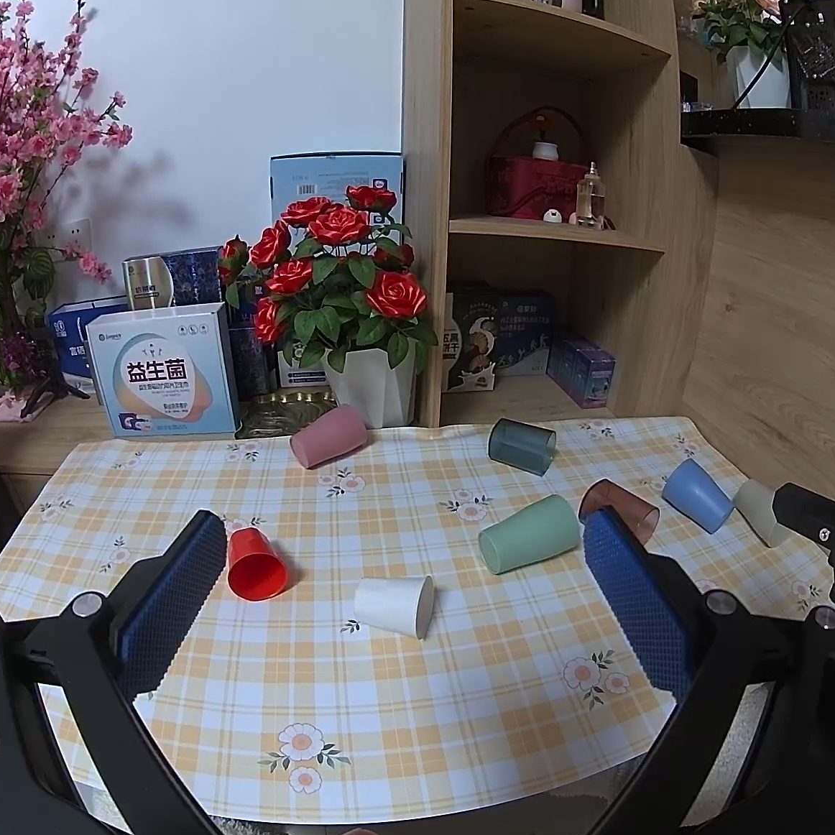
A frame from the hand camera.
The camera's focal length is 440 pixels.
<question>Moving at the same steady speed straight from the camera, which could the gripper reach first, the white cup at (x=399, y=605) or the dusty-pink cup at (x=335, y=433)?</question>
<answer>the white cup</answer>
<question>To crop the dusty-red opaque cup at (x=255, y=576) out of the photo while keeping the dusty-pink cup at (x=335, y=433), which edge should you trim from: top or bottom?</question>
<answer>bottom</answer>
